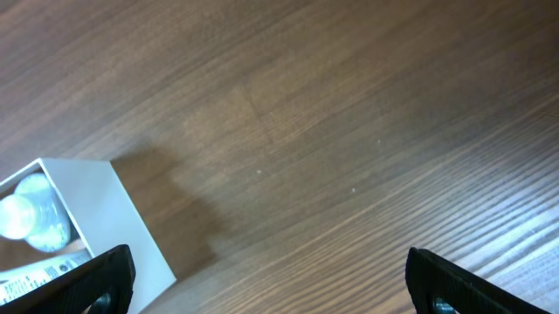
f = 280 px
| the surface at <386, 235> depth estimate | 0.346 m |
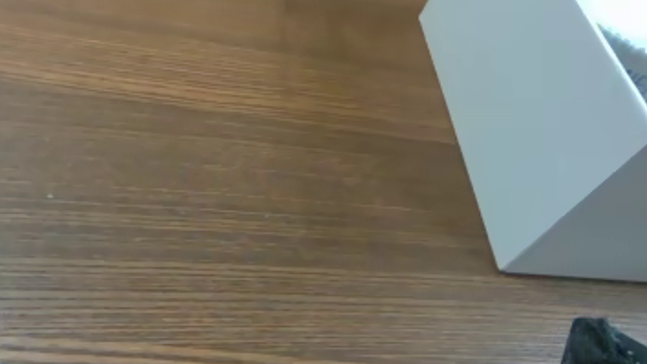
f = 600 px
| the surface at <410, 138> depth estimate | 0.317 m |
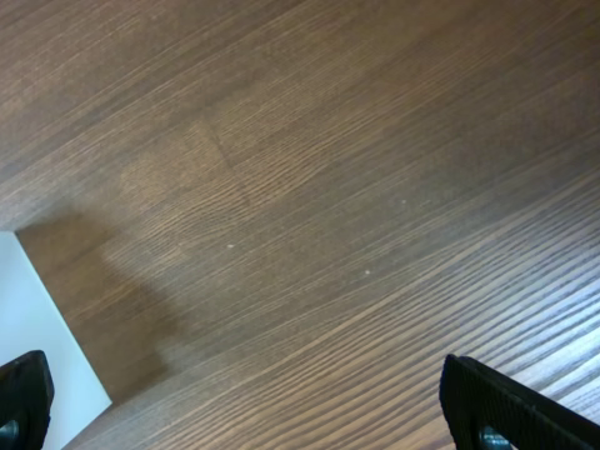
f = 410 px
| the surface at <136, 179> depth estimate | 0.357 m |
